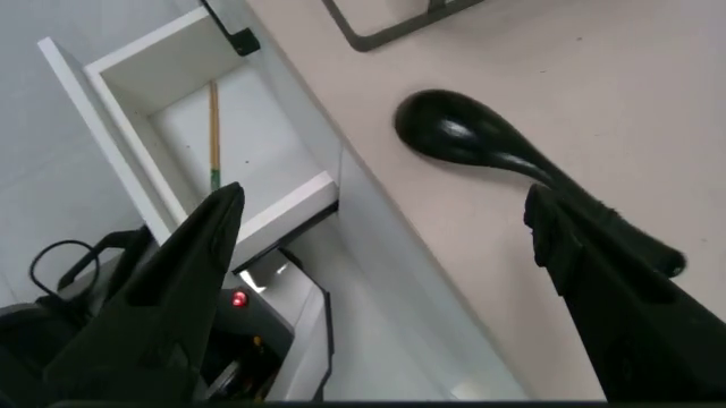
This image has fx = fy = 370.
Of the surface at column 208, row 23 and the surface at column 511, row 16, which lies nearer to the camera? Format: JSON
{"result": "surface at column 511, row 16"}
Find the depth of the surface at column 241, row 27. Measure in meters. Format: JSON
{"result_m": 0.363}
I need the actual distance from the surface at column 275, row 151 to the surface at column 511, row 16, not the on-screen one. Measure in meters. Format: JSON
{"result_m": 0.470}
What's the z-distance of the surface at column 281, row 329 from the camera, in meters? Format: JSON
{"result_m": 0.720}
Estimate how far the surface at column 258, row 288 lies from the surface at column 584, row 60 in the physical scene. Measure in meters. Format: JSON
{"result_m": 0.660}
